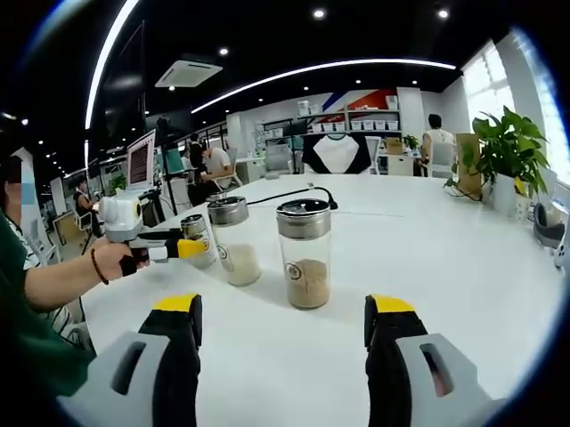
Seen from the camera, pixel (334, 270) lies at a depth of 26 cm.
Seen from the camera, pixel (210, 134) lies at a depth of 536 cm.
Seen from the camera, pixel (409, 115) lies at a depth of 344 cm.
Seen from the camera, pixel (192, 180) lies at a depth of 215 cm.
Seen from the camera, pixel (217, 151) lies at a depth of 211 cm.
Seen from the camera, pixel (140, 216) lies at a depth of 26 cm.
